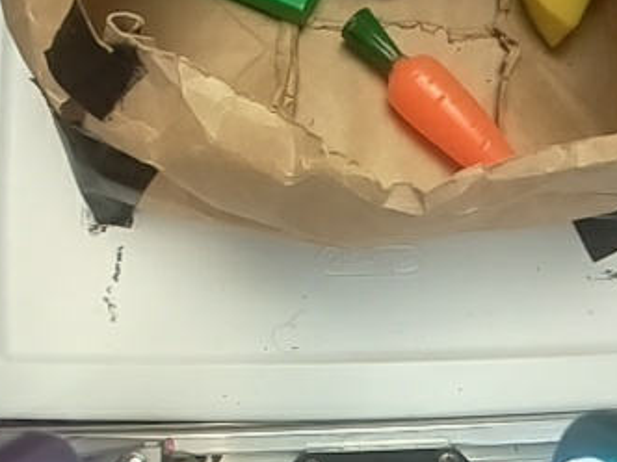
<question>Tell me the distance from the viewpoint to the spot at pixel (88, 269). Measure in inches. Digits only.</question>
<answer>11.4</answer>
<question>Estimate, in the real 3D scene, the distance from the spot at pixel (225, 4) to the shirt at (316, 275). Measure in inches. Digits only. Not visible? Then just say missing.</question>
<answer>missing</answer>
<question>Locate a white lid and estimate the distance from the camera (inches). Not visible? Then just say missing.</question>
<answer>(368, 323), 11.3 inches</answer>
